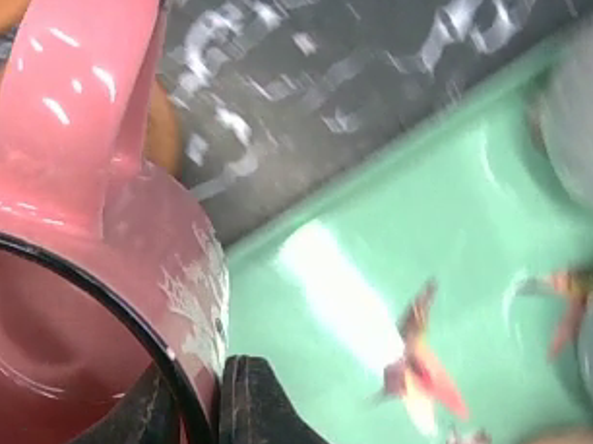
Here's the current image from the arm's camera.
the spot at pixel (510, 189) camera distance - 361 mm
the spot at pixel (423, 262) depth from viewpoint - 358 mm
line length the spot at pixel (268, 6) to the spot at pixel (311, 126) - 56 mm
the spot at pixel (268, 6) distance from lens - 348 mm
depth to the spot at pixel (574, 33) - 365 mm
